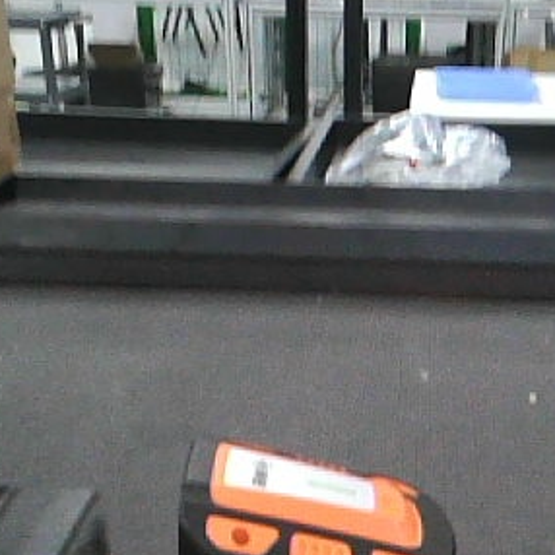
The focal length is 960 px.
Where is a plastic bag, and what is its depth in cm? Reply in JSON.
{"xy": [408, 148], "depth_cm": 168.2}
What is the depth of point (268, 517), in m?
0.325
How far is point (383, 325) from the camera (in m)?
0.909
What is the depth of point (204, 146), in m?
1.898
